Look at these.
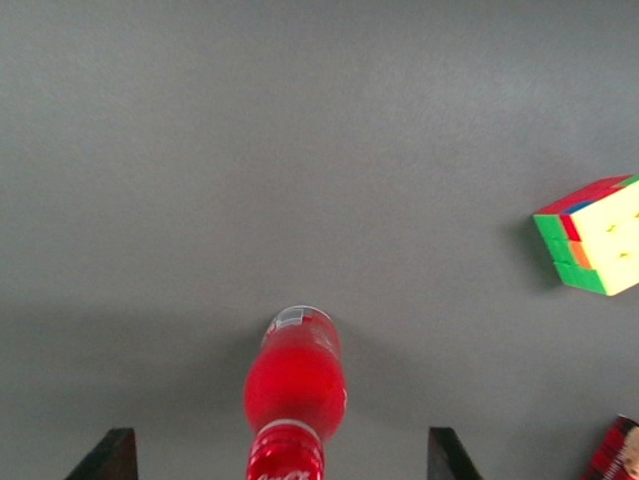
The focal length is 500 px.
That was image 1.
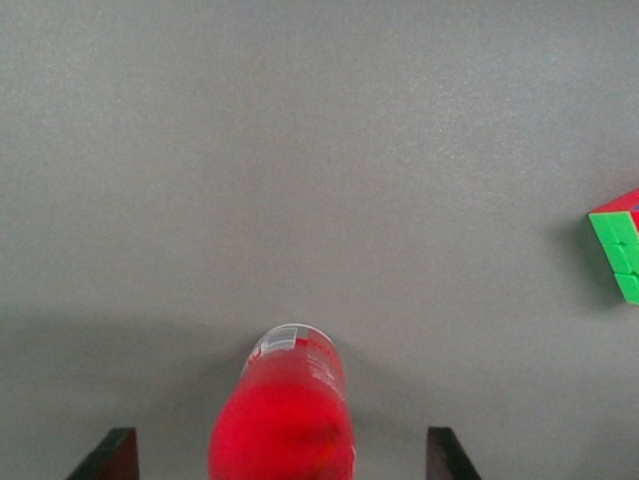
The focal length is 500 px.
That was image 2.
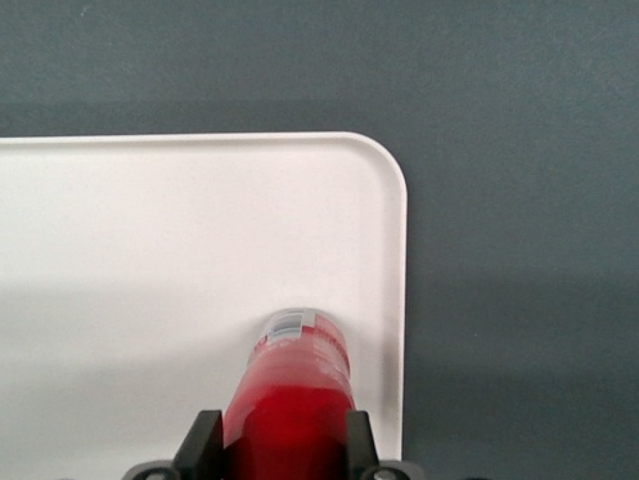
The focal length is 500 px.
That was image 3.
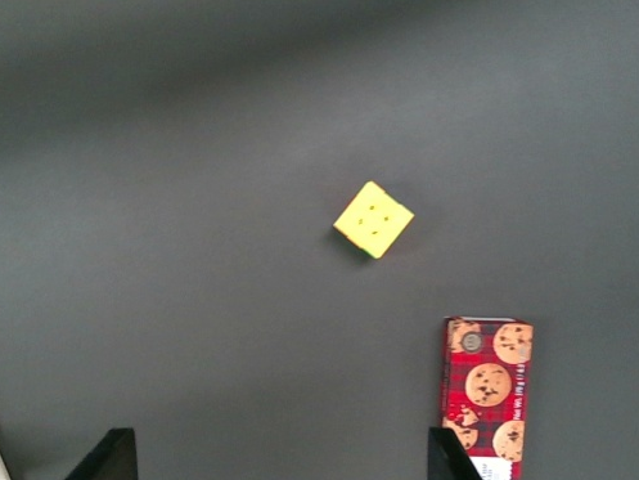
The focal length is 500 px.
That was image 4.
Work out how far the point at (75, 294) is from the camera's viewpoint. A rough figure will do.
546 millimeters
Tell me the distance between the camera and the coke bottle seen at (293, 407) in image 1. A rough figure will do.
212 millimeters
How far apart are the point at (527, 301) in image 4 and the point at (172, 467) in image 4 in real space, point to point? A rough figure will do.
449 millimeters
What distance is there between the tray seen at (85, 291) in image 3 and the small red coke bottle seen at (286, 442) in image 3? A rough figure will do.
189 millimeters
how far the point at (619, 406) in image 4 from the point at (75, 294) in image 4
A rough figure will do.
635 millimeters
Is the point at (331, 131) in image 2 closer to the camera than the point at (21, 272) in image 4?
yes
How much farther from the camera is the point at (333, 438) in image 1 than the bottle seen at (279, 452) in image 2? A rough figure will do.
215 millimeters
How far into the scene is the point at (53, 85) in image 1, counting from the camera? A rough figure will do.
342 millimeters
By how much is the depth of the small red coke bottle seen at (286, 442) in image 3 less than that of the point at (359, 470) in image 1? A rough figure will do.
224 millimeters
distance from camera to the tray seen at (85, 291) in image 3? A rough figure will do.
278 millimeters
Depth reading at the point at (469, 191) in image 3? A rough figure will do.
278 millimeters
